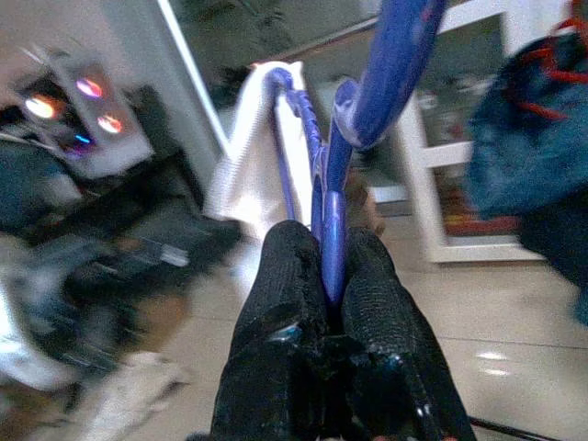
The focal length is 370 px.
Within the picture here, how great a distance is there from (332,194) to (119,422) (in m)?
1.432

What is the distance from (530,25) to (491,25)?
0.083 metres

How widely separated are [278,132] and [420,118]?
0.980 metres

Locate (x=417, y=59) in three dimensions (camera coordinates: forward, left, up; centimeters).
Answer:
(5.6, -1.9, 2.4)

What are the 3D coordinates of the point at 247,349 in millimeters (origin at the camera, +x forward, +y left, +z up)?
(60, 7, -21)

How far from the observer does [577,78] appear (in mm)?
429

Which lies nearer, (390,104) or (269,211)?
(390,104)

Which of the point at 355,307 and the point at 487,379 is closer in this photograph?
the point at 355,307

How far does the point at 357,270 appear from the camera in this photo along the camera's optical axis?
0.071 metres

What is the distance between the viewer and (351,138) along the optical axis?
0.062 meters

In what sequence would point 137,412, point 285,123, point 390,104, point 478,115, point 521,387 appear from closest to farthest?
point 390,104 < point 285,123 < point 478,115 < point 521,387 < point 137,412

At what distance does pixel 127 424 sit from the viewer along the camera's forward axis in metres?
1.185

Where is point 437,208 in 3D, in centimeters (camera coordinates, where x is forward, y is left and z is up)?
(114.9, -45.1, 2.4)

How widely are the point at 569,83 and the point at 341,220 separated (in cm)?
51.4

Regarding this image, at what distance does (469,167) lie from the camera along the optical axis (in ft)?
1.731

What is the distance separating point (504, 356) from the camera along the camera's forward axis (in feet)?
3.081

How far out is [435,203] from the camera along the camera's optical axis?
1144mm

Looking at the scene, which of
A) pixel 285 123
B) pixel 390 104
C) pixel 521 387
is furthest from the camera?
pixel 521 387

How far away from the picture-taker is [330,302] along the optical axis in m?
0.069

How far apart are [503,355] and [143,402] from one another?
3.565 feet

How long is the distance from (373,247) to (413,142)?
107.7 centimetres

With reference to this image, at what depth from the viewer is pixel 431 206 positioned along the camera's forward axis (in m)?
1.150

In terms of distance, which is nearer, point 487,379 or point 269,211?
point 269,211
